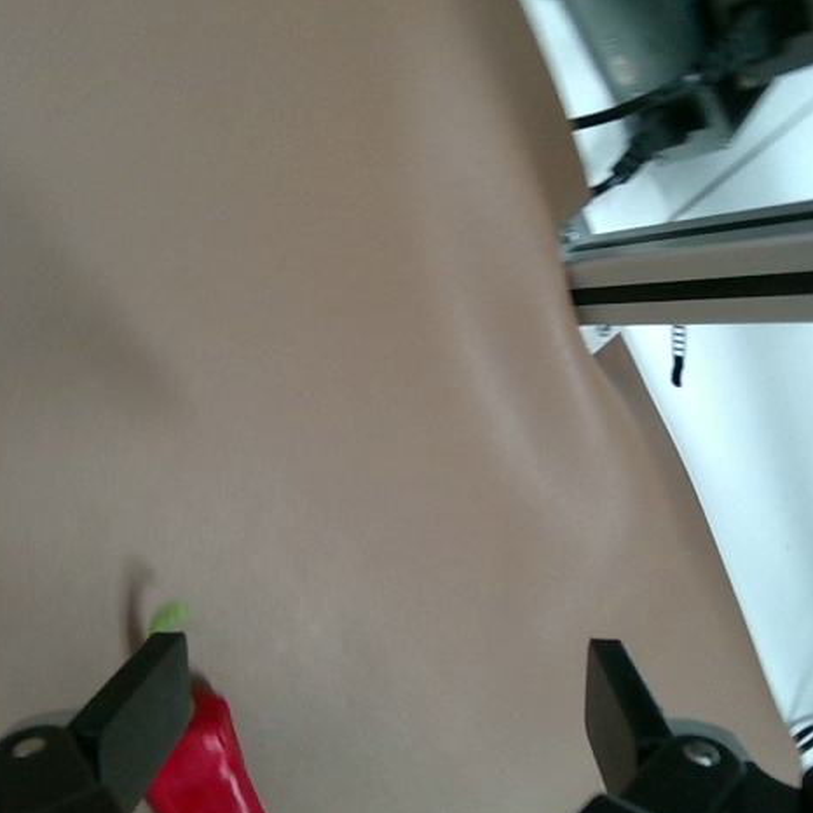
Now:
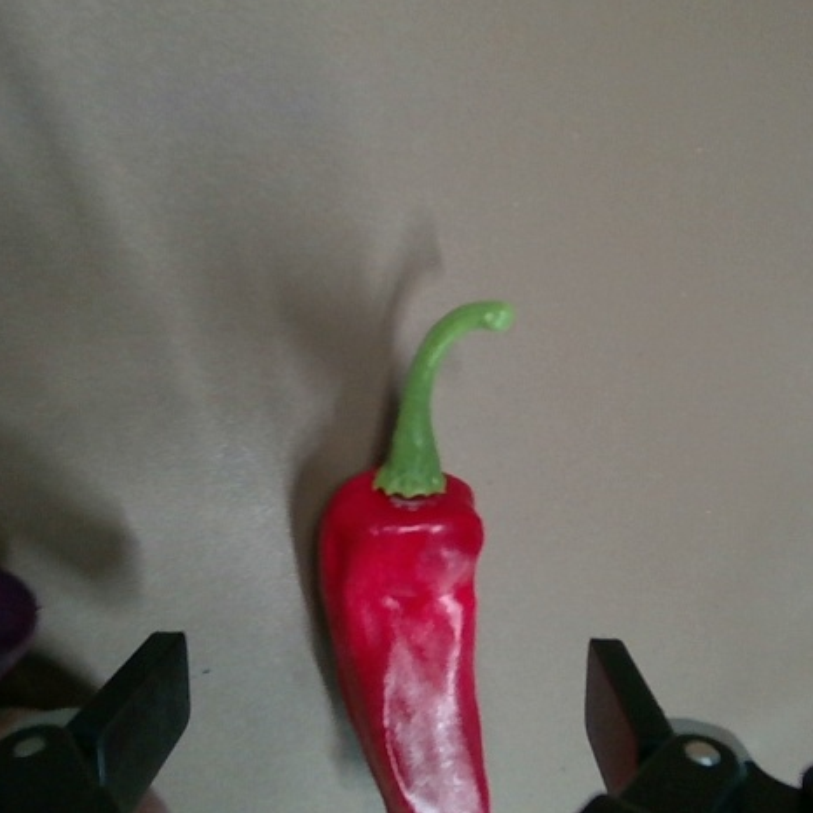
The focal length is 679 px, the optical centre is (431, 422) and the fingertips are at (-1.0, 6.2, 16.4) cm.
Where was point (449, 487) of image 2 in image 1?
[199, 705]
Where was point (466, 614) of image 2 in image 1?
[238, 777]
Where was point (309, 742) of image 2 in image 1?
out of view
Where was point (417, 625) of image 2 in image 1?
[205, 799]
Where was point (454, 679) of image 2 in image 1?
out of view
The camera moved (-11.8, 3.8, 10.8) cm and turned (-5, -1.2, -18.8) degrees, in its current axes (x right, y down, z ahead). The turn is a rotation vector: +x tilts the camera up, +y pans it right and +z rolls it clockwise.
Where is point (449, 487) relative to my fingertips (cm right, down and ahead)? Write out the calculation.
In image 1: (199, 705)
Lens distortion: small
With the camera's turn undone = (199, 705) rotated by (5, 1.2, 18.8) degrees = (154, 554)
Disparity in x = 154 - 449 = -295 px
Pixels from centre = 154 - 431 = -277 px
Depth = (focal length · move right - pixels from centre · move ahead) / disparity = (679 · (-11.8) - (-277) · 10.8) / (-295) = (-8012.2 - (-2991.6)) / (-295) = -5020.6 / (-295) = 17.0 cm
Right of the camera = (x - centre x) · depth / focal length = (449 - 431) · 17.0 / 679 = 0.5 cm
Down from the camera = (y - centre y) · depth / focal length = (487 - 422) · 17.0 / 679 = 1.6 cm
Offset = (right, down, depth) - fingertips = (0.5, 1.6, 17.0) - (-1.0, 6.2, 16.4) = (1.5, -4.6, 0.6) cm
Would closing now pinch that exact spot? no
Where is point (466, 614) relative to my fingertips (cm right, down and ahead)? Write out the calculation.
In image 1: (238, 777)
Lens distortion: small
With the camera's turn undone = (238, 777) rotated by (5, 1.2, 18.8) degrees = (170, 629)
Disparity in x = 170 - 466 = -296 px
Pixels from centre = 170 - 431 = -261 px
Depth = (focal length · move right - pixels from centre · move ahead) / disparity = (679 · (-11.8) - (-261) · 10.8) / (-296) = (-8012.2 - (-2818.8)) / (-296) = -5193.4 / (-296) = 17.5 cm
Right of the camera = (x - centre x) · depth / focal length = (466 - 431) · 17.5 / 679 = 0.9 cm
Down from the camera = (y - centre y) · depth / focal length = (614 - 422) · 17.5 / 679 = 4.9 cm
Offset = (right, down, depth) - fingertips = (0.9, 4.9, 17.5) - (-1.0, 6.2, 16.4) = (1.9, -1.3, 1.1) cm
Would closing now pinch that exact spot? maybe
